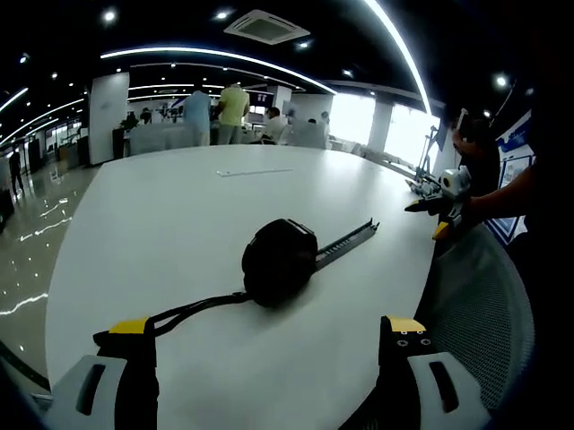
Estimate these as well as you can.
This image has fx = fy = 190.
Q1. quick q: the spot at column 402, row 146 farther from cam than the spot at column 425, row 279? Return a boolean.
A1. True

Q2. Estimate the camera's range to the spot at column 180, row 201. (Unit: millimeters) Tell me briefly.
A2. 374 mm from the camera.

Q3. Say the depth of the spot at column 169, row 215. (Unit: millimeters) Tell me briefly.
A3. Close to 321 mm.

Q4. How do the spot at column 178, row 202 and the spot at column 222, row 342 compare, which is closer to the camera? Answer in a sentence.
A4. The spot at column 222, row 342 is the nearer one.

